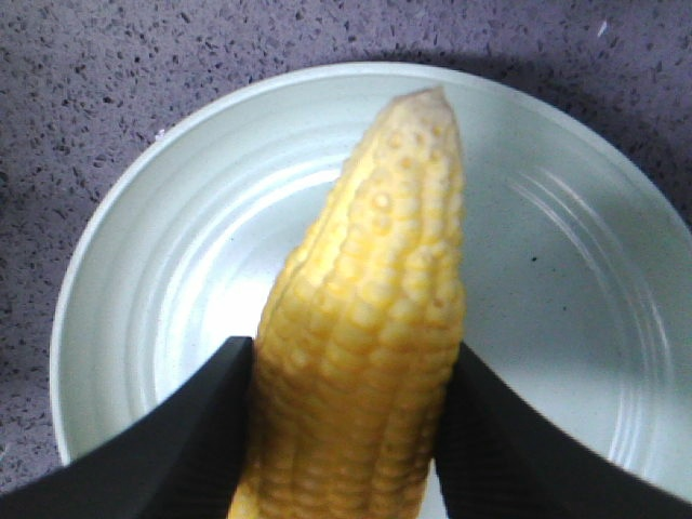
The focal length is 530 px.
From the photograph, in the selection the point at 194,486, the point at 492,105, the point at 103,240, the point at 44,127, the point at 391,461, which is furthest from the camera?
the point at 44,127

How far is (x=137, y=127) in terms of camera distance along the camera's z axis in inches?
7.34

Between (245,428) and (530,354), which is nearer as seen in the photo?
(245,428)

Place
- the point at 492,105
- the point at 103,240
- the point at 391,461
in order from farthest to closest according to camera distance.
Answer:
the point at 103,240 > the point at 492,105 > the point at 391,461

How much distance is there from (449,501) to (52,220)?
164mm

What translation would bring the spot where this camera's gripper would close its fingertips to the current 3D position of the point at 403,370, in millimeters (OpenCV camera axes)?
(11, -6, -21)

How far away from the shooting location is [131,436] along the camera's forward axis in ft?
0.25

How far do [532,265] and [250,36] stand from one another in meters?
0.11

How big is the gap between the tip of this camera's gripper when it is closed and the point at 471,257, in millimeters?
65

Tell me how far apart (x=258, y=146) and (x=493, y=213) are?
0.07m

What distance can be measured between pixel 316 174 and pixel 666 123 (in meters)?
0.10

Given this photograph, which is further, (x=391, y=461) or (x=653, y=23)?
(x=653, y=23)

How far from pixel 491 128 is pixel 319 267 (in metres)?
0.07

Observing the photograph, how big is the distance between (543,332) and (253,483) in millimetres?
97

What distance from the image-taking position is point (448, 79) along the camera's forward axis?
14.0cm

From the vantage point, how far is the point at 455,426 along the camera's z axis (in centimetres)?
10.4

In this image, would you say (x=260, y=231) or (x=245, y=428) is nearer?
(x=245, y=428)

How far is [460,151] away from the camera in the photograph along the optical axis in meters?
0.10

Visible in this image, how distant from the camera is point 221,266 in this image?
6.95 inches

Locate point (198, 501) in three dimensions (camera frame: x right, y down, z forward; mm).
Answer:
(-22, 39, 83)

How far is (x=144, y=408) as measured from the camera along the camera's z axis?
18.5 centimetres

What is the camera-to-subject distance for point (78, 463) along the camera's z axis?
0.229 ft

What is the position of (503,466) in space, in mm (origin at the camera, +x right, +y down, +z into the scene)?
(23, 33, 80)

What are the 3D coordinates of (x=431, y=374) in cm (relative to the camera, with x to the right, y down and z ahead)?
(1.6, 2.5, 10.2)

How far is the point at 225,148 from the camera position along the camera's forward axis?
160 mm

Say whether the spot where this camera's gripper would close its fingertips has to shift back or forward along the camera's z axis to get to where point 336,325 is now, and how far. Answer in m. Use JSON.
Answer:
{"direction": "back", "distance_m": 0.022}

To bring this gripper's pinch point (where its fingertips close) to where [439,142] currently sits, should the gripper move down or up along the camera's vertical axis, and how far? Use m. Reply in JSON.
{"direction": "up", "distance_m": 0.048}
